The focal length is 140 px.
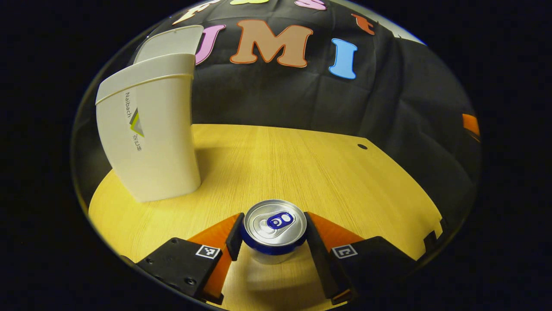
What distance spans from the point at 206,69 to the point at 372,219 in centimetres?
79.5

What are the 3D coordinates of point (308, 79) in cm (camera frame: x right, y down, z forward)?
(13.8, -37.7, 48.5)

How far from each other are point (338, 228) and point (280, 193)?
18.2 centimetres

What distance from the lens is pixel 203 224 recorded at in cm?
18.2

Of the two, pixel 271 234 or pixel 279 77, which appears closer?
pixel 271 234

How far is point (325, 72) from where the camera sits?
0.46 meters

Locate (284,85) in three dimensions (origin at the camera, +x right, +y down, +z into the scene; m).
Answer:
(0.036, -0.341, 0.505)

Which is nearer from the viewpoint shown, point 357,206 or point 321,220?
point 321,220

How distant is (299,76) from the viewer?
47.7 cm

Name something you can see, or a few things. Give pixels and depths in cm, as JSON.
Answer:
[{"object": "desk", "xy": [302, 164], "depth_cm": 37.9}, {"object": "can", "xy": [274, 225], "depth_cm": 11.1}]

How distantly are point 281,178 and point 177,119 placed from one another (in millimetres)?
257

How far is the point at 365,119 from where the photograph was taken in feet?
1.86

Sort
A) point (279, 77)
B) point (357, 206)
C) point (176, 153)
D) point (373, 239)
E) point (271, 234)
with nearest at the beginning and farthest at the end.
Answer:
point (373, 239)
point (271, 234)
point (176, 153)
point (357, 206)
point (279, 77)

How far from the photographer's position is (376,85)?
16.99 inches

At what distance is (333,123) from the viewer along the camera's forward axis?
0.62 meters

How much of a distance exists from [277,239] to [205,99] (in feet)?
2.09

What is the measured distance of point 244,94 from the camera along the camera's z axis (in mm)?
518

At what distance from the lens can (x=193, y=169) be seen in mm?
229
